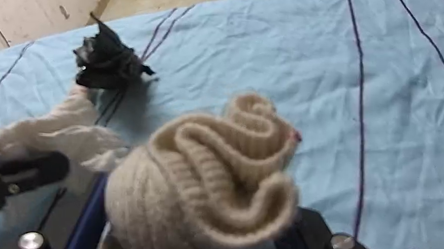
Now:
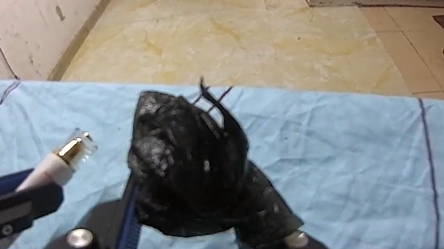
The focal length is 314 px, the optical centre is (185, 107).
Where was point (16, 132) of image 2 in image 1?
[34, 69]
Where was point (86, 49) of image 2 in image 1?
hidden
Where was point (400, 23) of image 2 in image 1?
out of view
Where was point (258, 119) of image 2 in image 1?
[212, 17]
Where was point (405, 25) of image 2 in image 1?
out of view
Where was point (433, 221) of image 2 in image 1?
[357, 58]
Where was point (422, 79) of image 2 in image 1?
hidden
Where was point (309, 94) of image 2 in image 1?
out of view
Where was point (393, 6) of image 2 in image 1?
out of view
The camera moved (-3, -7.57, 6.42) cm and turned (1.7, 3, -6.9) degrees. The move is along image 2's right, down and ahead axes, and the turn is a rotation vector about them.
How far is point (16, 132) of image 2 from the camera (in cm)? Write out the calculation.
In image 1: (34, 69)
Lens distortion: too large to triangulate
Estimated depth: about 24.8 cm
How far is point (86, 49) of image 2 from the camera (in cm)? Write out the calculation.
In image 1: hidden, so can't triangulate
Estimated depth: about 192.8 cm
